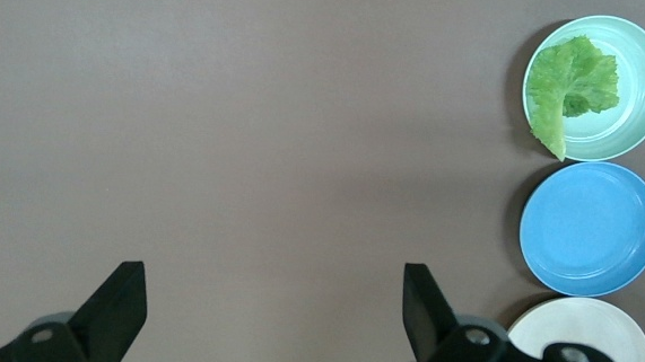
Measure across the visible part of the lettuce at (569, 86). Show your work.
True size ≈ 13.9 cm
Edge pixels: (531, 126), (602, 54)
Apparent size = sqrt((602 - 531)^2 + (126 - 54)^2) = 101 px
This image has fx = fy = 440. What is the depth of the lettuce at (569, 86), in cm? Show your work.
Depth = focal length * true size / apparent size = 440 * 13.9 / 101 = 60.6 cm
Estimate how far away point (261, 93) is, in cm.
61.2
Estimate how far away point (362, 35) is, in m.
0.605
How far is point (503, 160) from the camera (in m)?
0.625
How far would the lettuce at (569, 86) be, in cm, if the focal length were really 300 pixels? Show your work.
Depth = focal length * true size / apparent size = 300 * 13.9 / 101 = 41.3 cm
